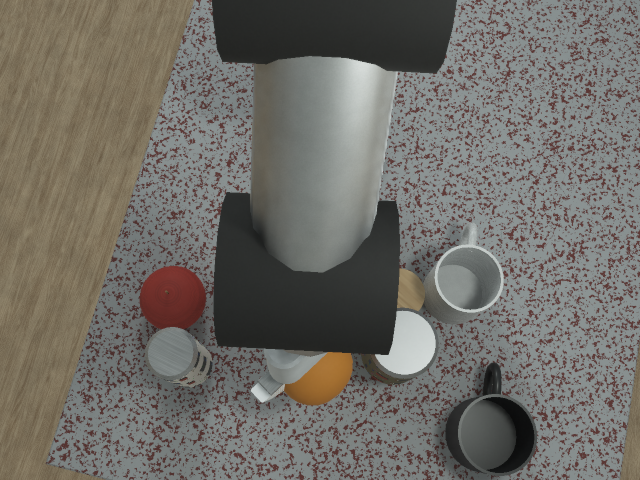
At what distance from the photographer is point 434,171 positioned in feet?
3.15

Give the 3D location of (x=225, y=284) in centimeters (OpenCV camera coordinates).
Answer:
(-6.0, 2.8, 48.6)

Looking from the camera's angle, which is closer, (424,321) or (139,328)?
(424,321)

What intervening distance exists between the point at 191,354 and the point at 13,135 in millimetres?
1306

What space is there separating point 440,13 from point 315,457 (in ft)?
2.03

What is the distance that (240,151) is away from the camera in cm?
96.0

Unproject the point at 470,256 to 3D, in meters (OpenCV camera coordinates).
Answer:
(0.171, 0.019, 0.875)

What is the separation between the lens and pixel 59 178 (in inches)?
72.24

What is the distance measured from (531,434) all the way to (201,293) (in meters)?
0.39

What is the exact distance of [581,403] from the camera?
0.89 metres

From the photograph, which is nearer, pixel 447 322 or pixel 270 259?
pixel 270 259

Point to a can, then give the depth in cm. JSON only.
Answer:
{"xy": [405, 350], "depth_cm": 79.4}

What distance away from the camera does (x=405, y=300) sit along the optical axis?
0.89m

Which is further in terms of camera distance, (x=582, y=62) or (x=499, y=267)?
(x=582, y=62)

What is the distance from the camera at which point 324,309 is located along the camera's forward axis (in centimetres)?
48.9

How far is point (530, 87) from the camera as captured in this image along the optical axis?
989 mm

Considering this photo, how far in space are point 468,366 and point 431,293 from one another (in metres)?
0.11

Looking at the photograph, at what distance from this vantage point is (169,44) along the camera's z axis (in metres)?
1.93
